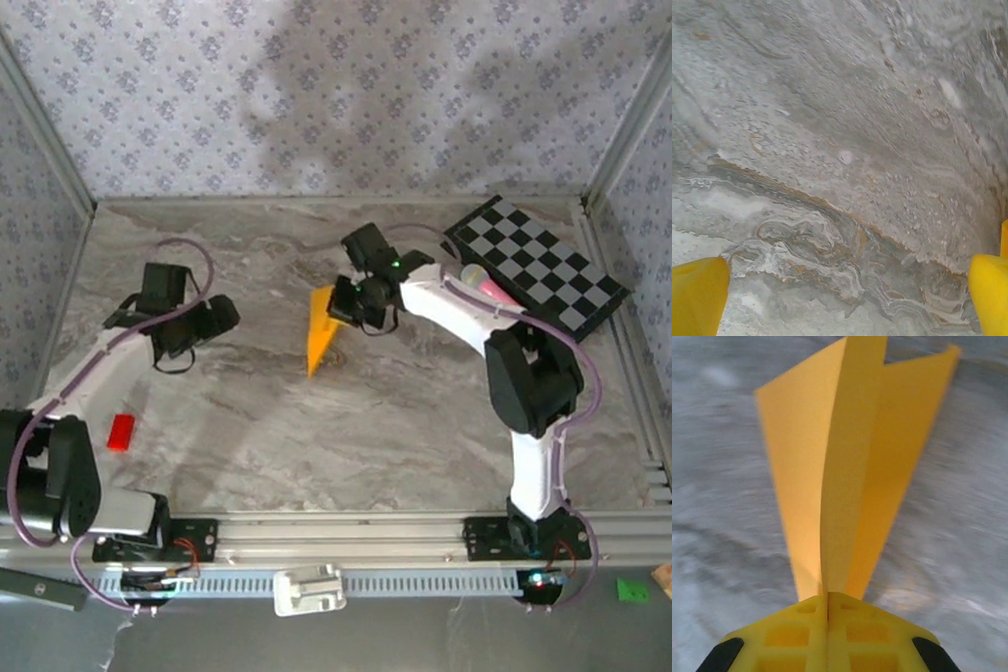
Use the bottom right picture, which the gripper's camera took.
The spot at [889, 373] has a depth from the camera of 143 mm.
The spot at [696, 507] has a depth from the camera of 255 mm.
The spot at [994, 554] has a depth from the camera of 146 mm.
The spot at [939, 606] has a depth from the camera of 166 mm.
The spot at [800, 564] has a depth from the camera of 209 mm.
